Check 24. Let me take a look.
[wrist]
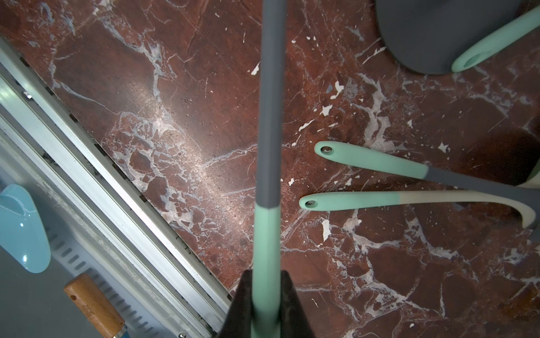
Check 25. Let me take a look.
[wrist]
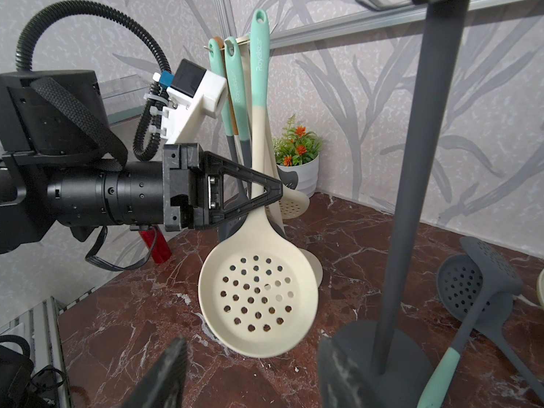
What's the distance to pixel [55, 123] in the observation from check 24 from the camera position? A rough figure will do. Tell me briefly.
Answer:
Somewhere near 8 in.
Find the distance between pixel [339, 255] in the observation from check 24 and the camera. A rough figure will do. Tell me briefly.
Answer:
It's about 10 in away.
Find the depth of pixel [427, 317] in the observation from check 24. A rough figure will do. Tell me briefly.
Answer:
Maybe 11 in.
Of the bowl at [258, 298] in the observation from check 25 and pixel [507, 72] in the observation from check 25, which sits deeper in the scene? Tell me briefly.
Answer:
Pixel [507, 72] in the observation from check 25 is further away.
